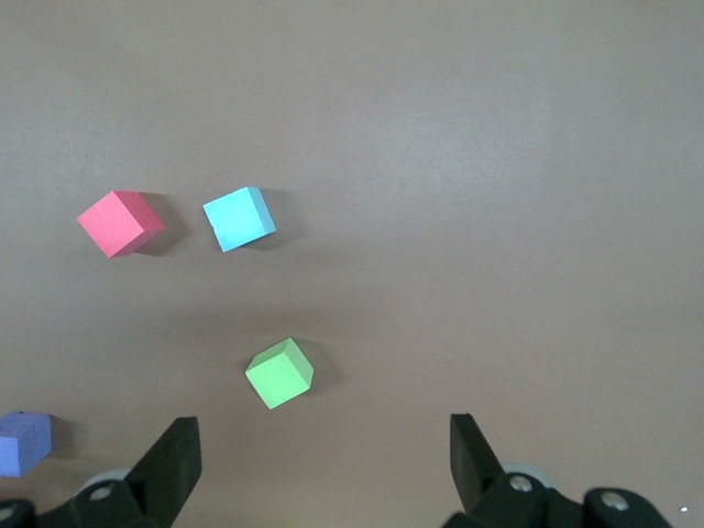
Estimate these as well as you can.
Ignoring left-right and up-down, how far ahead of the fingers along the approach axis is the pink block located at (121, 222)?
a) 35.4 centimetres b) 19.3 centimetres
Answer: a
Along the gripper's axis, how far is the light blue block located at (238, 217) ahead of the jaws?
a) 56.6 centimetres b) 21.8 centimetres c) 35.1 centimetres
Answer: c
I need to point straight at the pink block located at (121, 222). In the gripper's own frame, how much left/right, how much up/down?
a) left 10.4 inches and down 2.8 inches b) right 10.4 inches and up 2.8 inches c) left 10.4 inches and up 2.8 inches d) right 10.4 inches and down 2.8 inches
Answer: c
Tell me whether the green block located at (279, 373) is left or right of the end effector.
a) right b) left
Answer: b
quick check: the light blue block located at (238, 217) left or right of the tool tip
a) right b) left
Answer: b
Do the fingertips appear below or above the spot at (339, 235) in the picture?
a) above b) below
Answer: b
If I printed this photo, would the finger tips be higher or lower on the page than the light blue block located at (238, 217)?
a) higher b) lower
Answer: b
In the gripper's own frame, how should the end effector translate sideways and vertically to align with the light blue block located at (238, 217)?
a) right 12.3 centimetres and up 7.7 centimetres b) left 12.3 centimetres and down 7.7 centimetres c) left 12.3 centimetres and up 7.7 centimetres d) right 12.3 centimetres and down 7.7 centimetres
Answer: c
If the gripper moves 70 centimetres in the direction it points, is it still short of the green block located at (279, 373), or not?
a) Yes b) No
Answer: b
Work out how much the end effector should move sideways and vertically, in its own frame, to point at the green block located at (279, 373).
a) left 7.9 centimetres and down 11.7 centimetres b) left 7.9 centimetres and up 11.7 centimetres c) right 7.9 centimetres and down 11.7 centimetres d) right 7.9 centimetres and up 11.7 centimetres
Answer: a
